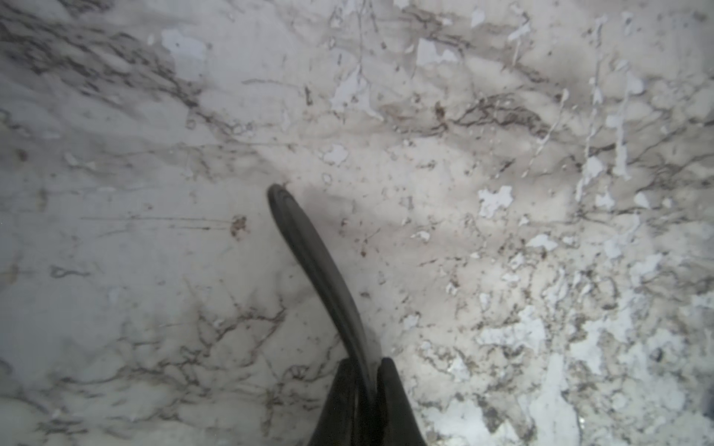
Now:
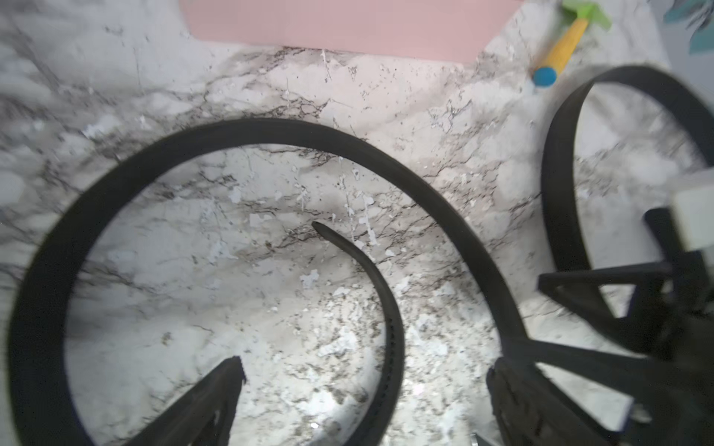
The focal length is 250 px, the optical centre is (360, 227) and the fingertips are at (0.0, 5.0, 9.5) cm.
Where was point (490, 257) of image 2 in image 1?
out of view
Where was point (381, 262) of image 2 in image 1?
[621, 210]
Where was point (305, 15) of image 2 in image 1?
out of view
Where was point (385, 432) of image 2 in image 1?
out of view
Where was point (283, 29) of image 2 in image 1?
out of view
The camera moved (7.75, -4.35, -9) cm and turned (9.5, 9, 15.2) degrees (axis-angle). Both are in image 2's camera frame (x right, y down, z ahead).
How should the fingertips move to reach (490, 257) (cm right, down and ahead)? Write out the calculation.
Same point in image 1: out of view, so can't triangulate
Depth by eye ≈ 24.4 cm
Right of the camera ≈ 12.7 cm
Down from the camera ≈ 2.7 cm
From the fingertips = (right, down, depth) − fingertips = (12.7, 2.7, 24.4) − (0.0, 5.0, 9.5) = (12.7, -2.3, 14.9) cm
Between the fingers? no
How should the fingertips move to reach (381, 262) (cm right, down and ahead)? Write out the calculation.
Same point in image 1: (621, 210)
Lens distortion: small
Corrected for the turn = (621, 210) rotated by (-9.5, -9, -15.2) degrees = (541, 197)
Parallax in x = 541 − 381 = 160 px
Pixels from centre = 541 − 360 = 181 px
Depth = (focal length × move right − pixels from centre × move ahead) / parallax = (250 × 7.75 − 181 × (-9)) / 160 = (1937.5 − (-1629)) / 160 = 3566.5 / 160 = 22.3 cm
Right of the camera ≈ 1.9 cm
Down from the camera ≈ 2.9 cm
From the fingertips = (right, down, depth) − fingertips = (1.9, 2.9, 22.3) − (0.0, 5.0, 9.5) = (1.9, -2.1, 12.8) cm
Between the fingers? no
